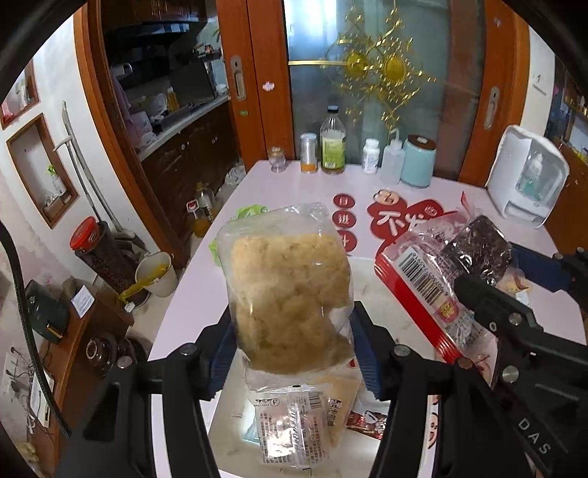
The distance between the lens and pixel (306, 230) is 10.7 cm.
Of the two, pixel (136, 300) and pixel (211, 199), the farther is pixel (211, 199).
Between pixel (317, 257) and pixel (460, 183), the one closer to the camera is pixel (317, 257).
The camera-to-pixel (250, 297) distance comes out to 9.2 cm.
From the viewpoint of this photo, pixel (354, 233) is 47.2 cm away.
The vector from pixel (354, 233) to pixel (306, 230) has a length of 38.8 cm.
